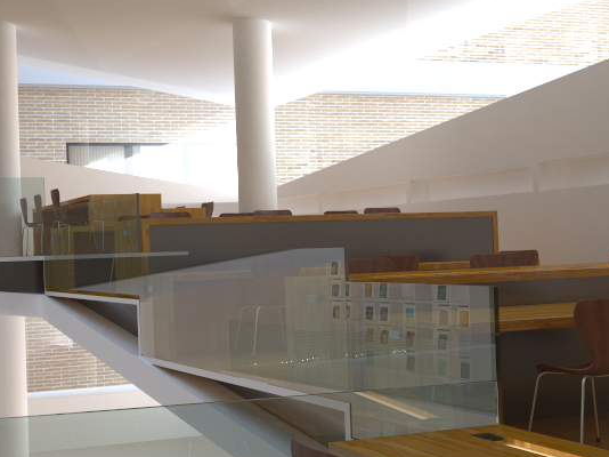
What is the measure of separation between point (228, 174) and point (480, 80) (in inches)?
233

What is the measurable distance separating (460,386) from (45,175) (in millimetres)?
11072

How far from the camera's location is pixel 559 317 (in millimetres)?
4658

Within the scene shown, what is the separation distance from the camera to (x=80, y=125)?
14.7 m

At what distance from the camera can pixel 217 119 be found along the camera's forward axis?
15601 millimetres

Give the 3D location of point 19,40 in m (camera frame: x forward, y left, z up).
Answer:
(13.18, 3.78, 2.51)

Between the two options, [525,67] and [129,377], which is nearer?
[129,377]

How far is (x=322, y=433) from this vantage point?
3.84 metres

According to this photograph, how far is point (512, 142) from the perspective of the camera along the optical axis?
32.6 feet

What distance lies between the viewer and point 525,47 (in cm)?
992

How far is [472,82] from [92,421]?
25.9ft

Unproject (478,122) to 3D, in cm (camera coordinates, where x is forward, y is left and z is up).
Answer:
(1041, -173, 106)

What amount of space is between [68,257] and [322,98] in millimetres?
5644

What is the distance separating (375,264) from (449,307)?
2.09 m

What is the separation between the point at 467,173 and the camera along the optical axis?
10700 mm

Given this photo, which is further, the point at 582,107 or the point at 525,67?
the point at 525,67

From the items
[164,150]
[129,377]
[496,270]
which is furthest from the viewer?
[164,150]

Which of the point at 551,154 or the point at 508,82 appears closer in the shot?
the point at 551,154

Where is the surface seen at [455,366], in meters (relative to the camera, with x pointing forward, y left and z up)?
(4.34, -0.63, -0.58)

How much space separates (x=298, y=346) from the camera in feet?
18.0

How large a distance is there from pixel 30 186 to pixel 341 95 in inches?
194

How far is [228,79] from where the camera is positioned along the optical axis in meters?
14.4

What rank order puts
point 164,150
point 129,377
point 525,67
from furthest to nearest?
point 164,150
point 525,67
point 129,377
